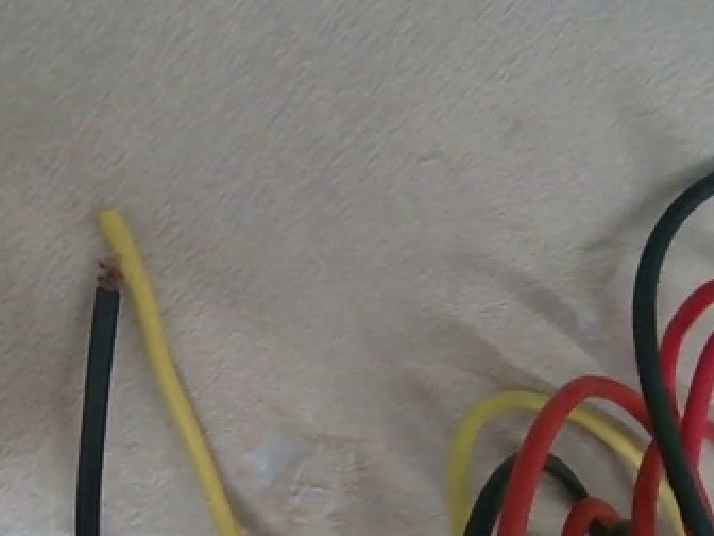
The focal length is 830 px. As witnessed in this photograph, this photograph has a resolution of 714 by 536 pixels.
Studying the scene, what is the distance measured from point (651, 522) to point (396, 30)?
3.30 inches

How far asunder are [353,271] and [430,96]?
0.03 metres

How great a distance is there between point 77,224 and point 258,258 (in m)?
0.03

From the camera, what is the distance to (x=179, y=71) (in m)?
0.11

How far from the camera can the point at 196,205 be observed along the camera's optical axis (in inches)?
4.34

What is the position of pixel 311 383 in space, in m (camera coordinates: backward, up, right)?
(-0.123, -0.017, -0.007)

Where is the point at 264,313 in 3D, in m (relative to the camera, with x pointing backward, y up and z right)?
(-0.118, -0.007, -0.013)

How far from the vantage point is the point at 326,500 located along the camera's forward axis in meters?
0.13

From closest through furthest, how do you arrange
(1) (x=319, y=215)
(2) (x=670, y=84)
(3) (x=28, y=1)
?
(3) (x=28, y=1), (1) (x=319, y=215), (2) (x=670, y=84)

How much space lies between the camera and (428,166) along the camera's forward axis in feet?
0.41

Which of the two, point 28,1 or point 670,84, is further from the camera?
point 670,84

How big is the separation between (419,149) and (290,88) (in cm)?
2.2

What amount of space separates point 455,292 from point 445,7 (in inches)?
1.64

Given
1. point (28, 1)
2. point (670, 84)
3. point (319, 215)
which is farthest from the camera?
point (670, 84)

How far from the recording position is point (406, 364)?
12.9cm

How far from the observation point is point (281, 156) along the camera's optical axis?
0.374 ft

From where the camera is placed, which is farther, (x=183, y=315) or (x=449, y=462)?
(x=449, y=462)

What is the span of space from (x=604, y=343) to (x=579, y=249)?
18 mm

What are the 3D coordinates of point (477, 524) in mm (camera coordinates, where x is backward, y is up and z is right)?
(-128, -39, 18)

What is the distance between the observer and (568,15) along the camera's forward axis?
5.06 inches

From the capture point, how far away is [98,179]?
10.4 cm

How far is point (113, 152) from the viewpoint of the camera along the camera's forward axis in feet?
0.34
